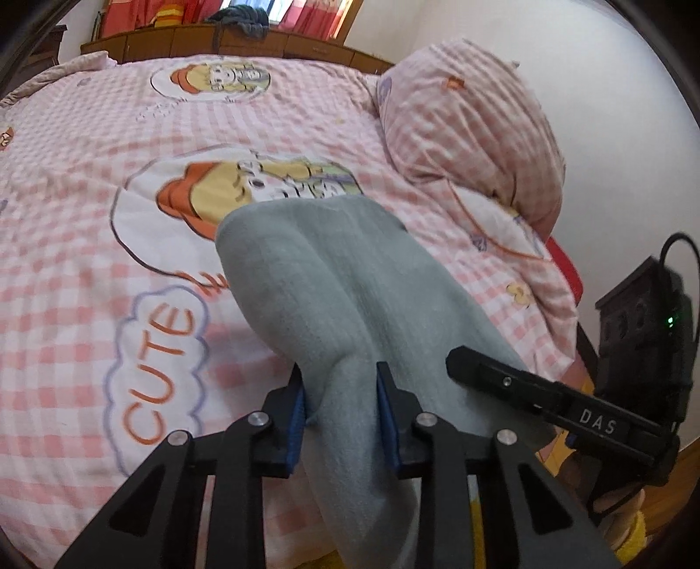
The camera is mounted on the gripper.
From point (439, 85) to the soft grey fleece pants at (331, 279) it is 53.9 centimeters.
From point (276, 331) to point (512, 223) it is 45.7 centimeters.
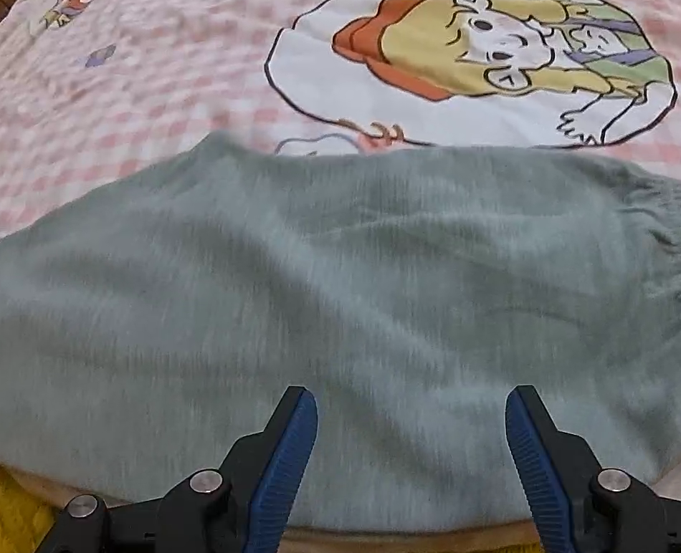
From point (347, 376) to the grey knit pants at (341, 303) it is 3.0 centimeters.
From point (156, 185) to point (403, 218) it is 16.3 centimeters.
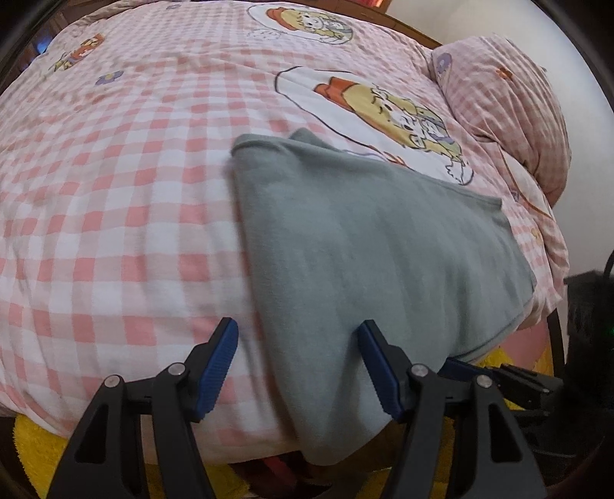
From the pink checked bedspread at (115, 192) to point (256, 430) it is 17.3 centimeters.
From point (269, 361) to point (446, 266) it is 13.4 centimeters.
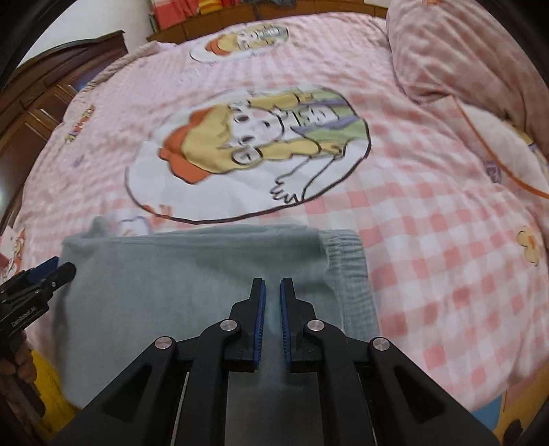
From the ribbed waistband at (350, 271) to point (254, 312) it is 5.9 centimeters.
From point (283, 404) to point (301, 263) it is 8.1 centimeters.
